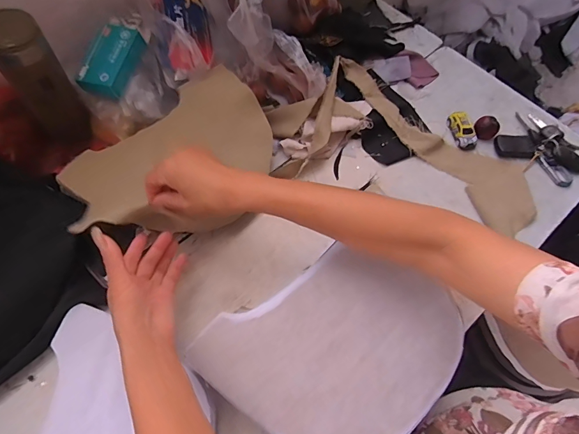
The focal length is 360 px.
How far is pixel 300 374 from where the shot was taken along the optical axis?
14.44 inches

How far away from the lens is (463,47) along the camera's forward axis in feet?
3.719

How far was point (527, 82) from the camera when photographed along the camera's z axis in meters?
1.051

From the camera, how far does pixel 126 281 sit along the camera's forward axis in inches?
13.86

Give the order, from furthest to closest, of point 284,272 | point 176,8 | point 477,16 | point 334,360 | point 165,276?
point 477,16 → point 176,8 → point 284,272 → point 165,276 → point 334,360

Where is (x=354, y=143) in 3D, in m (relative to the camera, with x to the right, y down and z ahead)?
(0.103, -0.117, 0.570)

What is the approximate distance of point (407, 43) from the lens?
2.187 ft

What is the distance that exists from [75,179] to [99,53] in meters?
0.180

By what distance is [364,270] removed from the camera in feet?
1.292

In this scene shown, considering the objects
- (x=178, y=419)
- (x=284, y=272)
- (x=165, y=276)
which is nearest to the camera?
(x=178, y=419)

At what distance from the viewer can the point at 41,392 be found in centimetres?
42.6

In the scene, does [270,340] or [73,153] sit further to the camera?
[73,153]

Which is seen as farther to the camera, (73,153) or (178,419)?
(73,153)

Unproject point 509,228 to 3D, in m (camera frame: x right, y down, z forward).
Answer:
(0.311, 0.017, 0.505)

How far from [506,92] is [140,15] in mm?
600

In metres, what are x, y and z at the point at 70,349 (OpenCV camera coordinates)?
(-0.248, 0.150, 0.411)

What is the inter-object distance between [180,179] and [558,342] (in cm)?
33.9

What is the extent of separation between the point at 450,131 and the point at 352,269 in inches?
12.76

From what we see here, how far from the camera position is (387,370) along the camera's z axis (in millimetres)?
365

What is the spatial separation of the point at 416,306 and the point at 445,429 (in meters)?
0.184

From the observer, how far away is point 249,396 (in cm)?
35.9

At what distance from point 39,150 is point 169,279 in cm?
29.0

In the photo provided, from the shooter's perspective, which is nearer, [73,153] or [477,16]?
[73,153]
